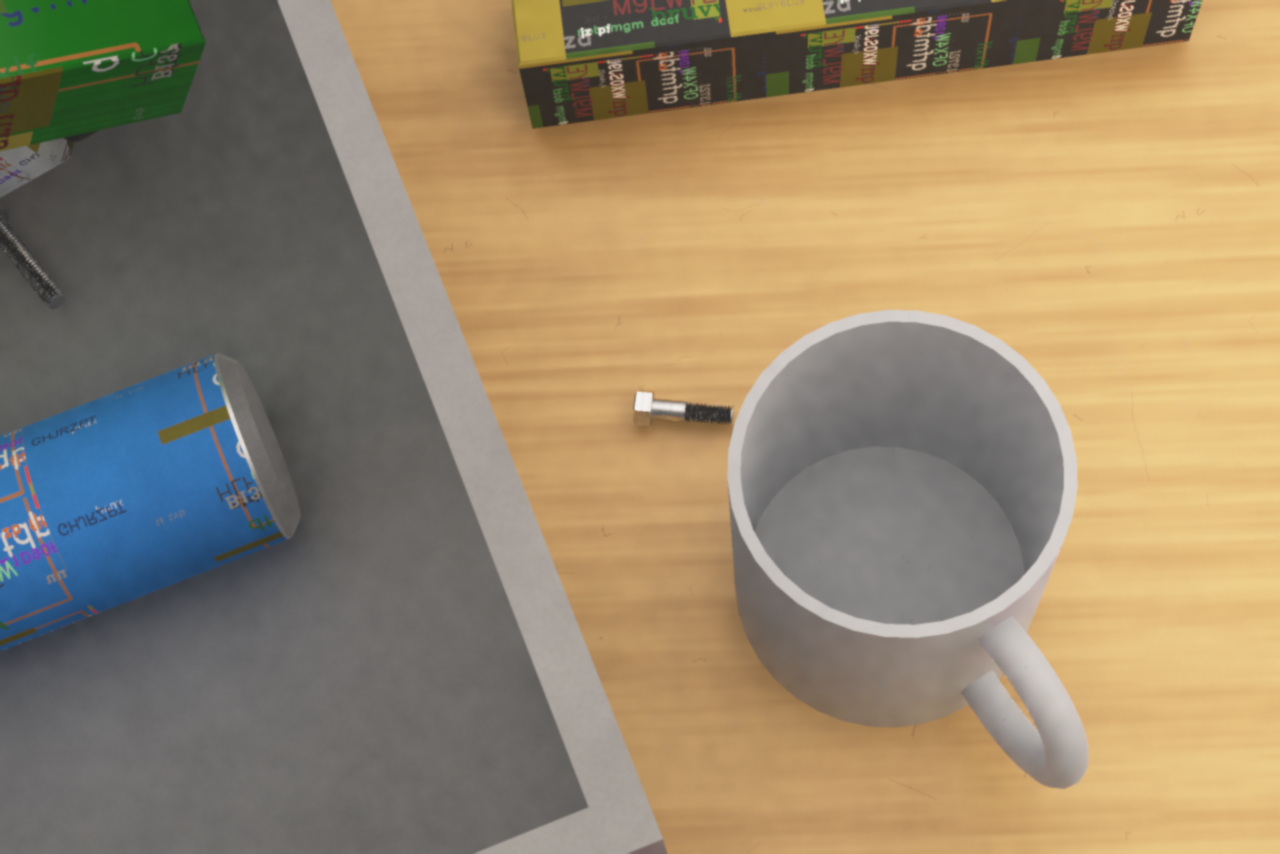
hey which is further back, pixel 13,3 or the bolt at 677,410 the bolt at 677,410
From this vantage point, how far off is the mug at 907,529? 0.583 meters
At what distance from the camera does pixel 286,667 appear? 0.581 meters
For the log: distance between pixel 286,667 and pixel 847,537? 0.156 meters
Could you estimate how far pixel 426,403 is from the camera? 0.606 meters
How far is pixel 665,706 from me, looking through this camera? 0.574 meters
